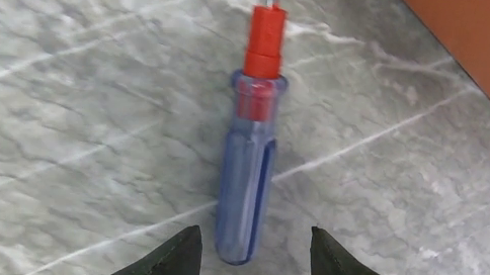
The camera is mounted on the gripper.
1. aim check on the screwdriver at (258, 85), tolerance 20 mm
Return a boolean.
false
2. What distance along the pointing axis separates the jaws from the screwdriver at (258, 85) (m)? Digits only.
0.03
